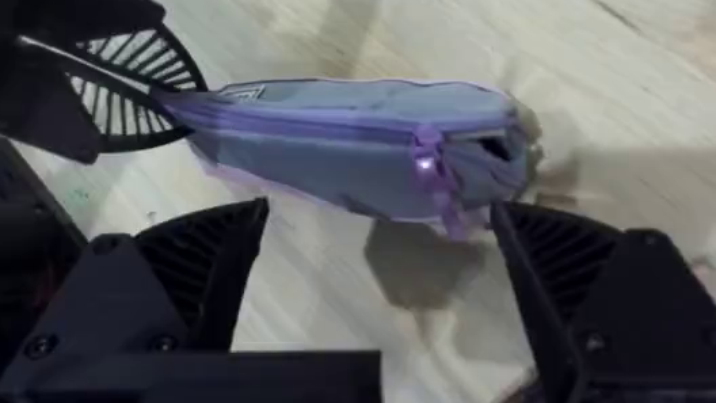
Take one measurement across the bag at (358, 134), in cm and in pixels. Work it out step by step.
True span ≈ 18.6 cm
Edge pixels: (185, 92), (529, 176)
Apparent span = √((529 - 185)² + (176 - 92)²) = 354 px
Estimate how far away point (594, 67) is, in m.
0.28
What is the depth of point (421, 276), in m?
0.31
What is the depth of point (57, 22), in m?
0.23
